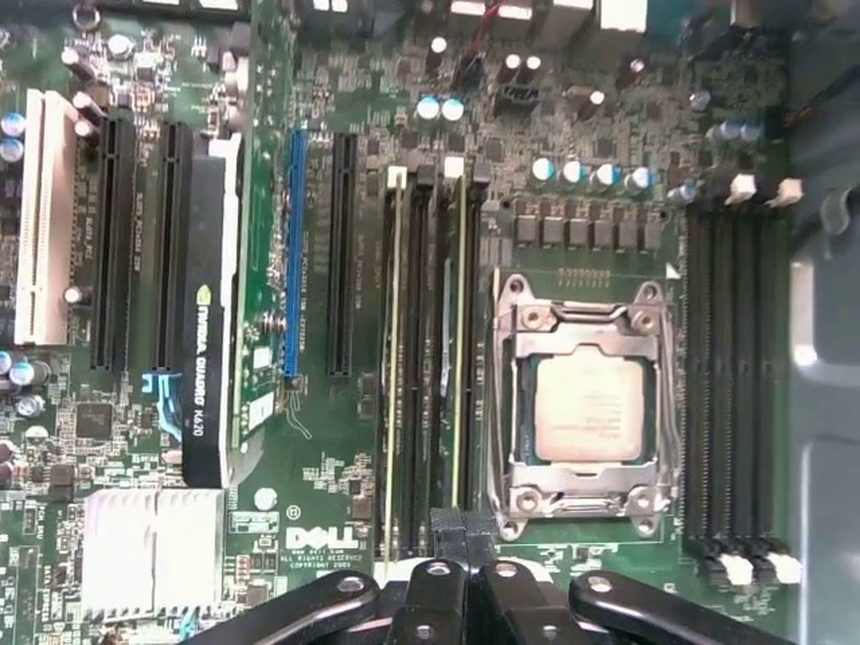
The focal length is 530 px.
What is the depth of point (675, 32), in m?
0.217
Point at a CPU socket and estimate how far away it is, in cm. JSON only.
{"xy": [590, 410], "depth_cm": 20.4}
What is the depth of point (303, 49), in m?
0.203
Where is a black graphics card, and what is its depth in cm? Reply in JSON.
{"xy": [203, 309], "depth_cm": 12.9}
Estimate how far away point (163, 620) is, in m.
0.190
